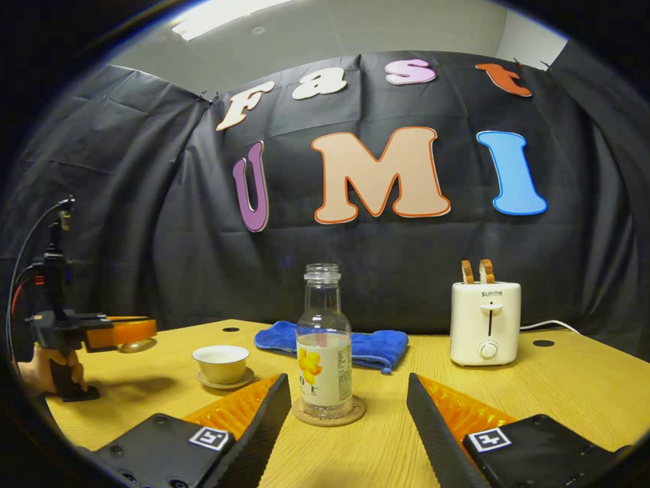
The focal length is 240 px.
Q: Someone directly behind the camera, looking where it looks, wants to face the white toaster. Should they turn left or right?
A: right
Q: Measured horizontally, which side edge of the photo is a shorter distance from the white toaster: left or right?
A: right
